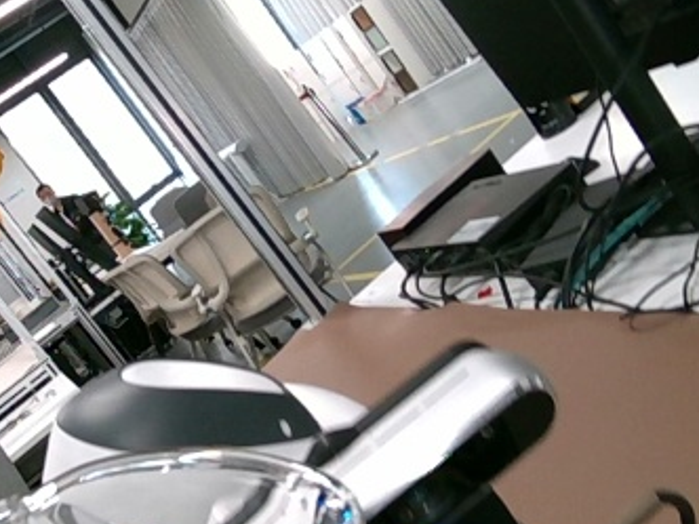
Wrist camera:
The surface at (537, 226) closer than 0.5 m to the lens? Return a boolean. false
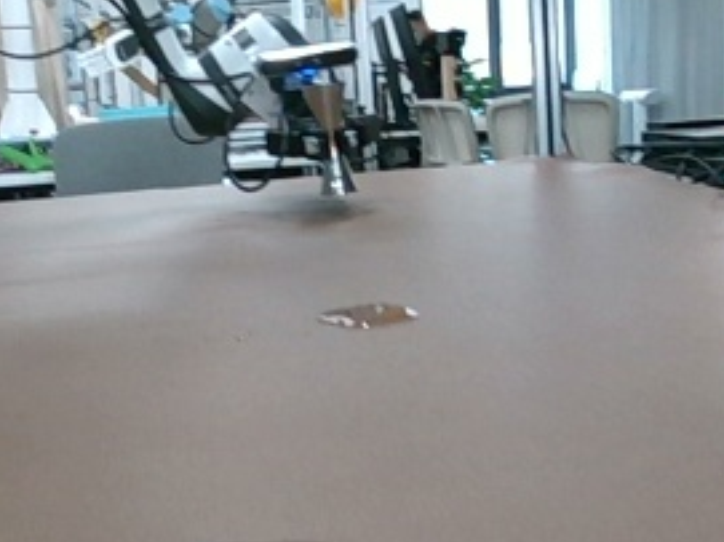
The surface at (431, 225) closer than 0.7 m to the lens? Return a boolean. false
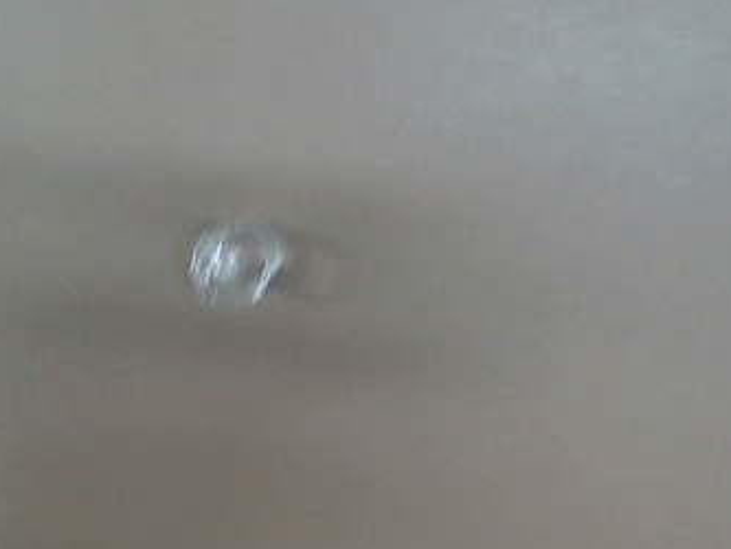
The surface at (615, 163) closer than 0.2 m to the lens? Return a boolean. false
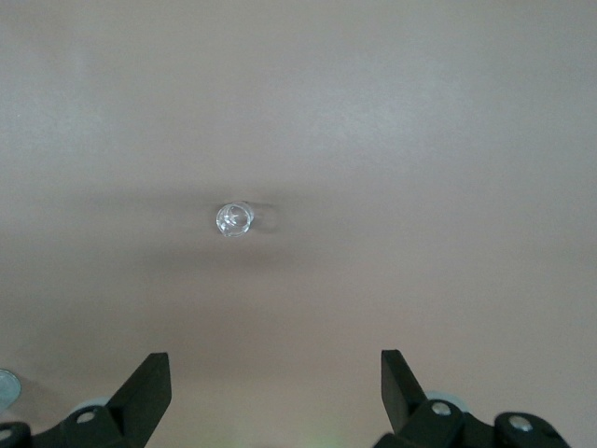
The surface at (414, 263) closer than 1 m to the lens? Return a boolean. true
